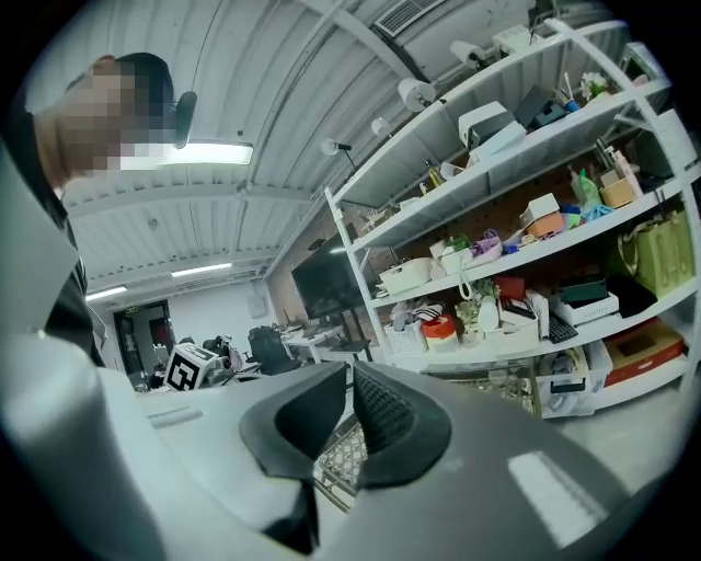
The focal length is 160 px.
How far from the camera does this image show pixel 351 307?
151.0 centimetres

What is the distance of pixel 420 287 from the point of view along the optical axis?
32.95 inches

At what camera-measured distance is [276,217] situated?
2706 millimetres

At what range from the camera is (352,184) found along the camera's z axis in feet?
3.427

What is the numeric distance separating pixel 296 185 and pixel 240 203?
83.7cm

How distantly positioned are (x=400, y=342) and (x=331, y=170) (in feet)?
7.327

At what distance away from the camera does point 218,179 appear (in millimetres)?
1444

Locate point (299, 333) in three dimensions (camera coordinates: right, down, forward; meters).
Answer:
(-0.844, 0.920, 2.651)

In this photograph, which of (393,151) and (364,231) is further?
(364,231)

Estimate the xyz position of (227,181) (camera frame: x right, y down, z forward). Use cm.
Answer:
(-146.6, -117.4, 154.0)

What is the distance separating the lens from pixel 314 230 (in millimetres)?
2540

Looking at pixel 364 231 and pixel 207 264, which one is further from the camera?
pixel 207 264

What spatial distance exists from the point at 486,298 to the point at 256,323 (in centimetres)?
473.2

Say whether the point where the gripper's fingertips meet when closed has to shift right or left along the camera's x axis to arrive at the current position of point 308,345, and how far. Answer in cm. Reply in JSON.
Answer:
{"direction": "left", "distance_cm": 50.5}

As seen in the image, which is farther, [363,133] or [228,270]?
[228,270]

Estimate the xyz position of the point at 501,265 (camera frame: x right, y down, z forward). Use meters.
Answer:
(0.627, -0.056, 0.542)

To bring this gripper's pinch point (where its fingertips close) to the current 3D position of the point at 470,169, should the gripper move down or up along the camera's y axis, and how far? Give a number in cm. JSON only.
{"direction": "up", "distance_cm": 52.6}

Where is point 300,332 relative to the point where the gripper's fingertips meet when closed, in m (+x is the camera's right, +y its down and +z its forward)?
(-0.845, 0.877, 2.633)

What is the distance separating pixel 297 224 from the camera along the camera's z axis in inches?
113.09

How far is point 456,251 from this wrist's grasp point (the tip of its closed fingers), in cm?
87.4

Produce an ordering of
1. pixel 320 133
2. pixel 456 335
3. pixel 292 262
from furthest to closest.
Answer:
1. pixel 292 262
2. pixel 320 133
3. pixel 456 335

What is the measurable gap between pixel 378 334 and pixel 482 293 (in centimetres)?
70.4

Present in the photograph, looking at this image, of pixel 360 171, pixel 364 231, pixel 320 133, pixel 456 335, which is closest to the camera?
pixel 456 335

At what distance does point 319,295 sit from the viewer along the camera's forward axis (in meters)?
1.799

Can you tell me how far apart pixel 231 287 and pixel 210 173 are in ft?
11.138

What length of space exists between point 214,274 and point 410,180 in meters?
4.335

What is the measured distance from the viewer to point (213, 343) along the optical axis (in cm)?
169.8
